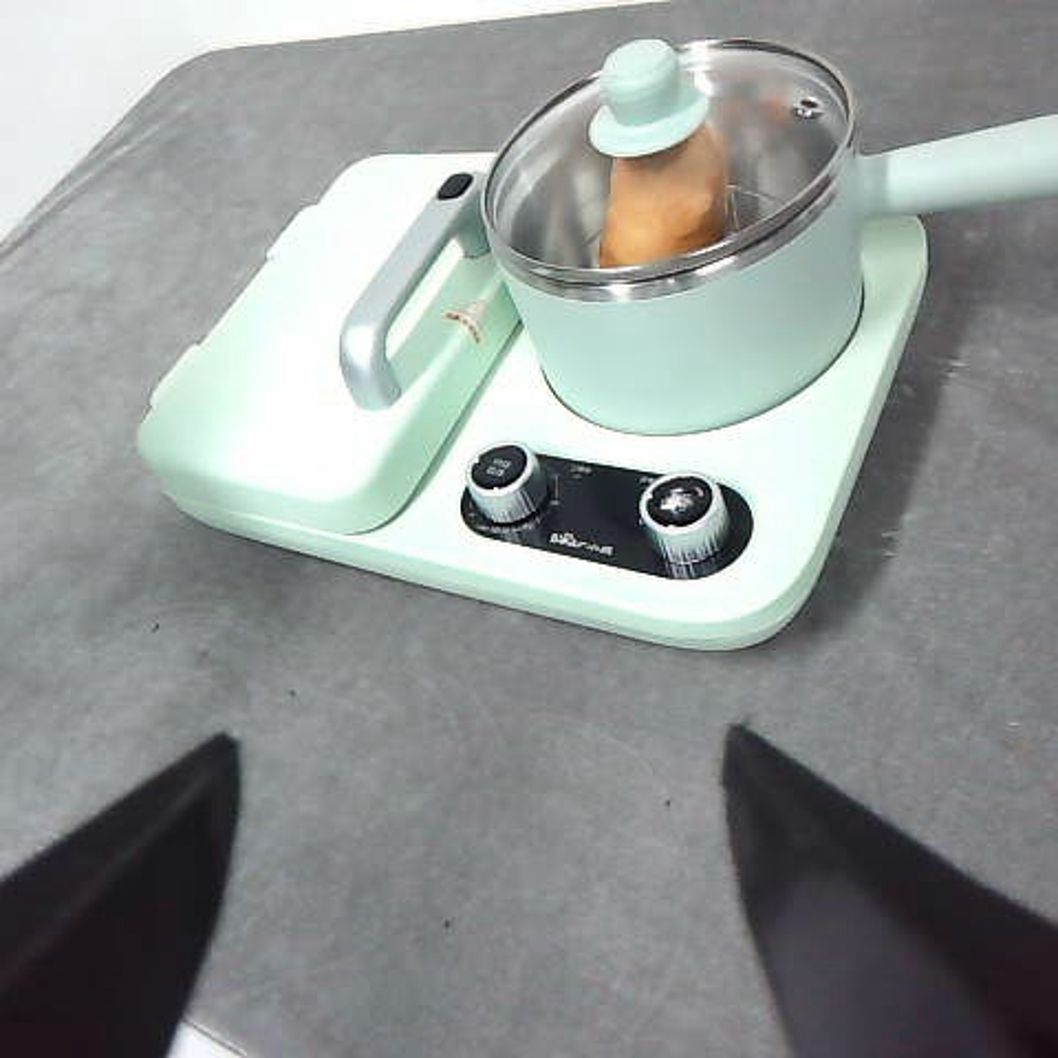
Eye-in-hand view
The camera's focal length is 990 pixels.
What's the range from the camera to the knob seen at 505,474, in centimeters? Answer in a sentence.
In this image, the depth of the knob seen at 505,474 is roughly 43.6 cm.
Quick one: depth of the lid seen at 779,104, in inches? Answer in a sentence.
Looking through the camera, the lid seen at 779,104 is about 16.2 in away.
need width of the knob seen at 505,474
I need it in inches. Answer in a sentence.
Side to side, the width of the knob seen at 505,474 is about 1.3 in.
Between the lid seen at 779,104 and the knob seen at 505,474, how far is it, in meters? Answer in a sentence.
A straight line from the knob seen at 505,474 to the lid seen at 779,104 would be 0.190 m long.
